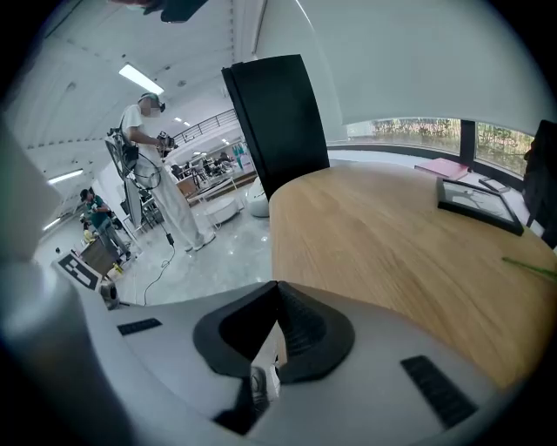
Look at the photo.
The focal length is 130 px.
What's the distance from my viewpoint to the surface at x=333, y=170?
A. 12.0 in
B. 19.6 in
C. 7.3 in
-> B.
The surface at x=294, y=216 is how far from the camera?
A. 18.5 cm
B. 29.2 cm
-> B.
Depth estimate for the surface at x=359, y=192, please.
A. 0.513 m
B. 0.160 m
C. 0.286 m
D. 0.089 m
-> C.
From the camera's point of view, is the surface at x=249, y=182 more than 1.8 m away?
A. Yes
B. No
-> A.
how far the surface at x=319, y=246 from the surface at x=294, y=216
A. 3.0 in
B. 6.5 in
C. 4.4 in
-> C.
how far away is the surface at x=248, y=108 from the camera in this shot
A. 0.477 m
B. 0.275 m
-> A.
